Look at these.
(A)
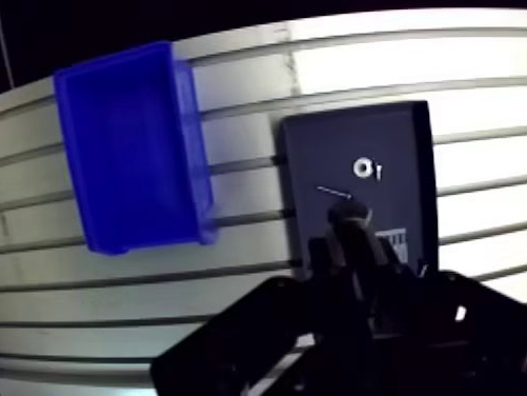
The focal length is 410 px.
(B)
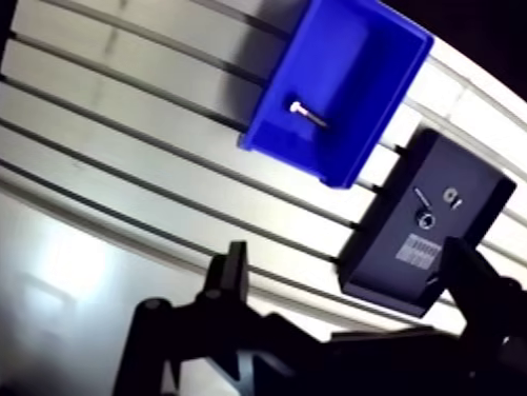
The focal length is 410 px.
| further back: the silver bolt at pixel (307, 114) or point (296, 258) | Point (296, 258). |
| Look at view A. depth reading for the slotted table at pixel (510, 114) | 337 millimetres. |
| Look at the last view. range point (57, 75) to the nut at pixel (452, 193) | 446 millimetres. |
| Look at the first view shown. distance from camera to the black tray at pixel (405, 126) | 343 millimetres. |
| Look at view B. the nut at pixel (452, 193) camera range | 419 millimetres. |
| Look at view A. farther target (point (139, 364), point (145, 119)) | Point (139, 364). |
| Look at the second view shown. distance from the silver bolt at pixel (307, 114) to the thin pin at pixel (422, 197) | 159 millimetres. |
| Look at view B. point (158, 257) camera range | 452 millimetres. |
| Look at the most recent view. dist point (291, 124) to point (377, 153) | 96 millimetres. |
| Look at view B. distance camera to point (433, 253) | 455 millimetres. |
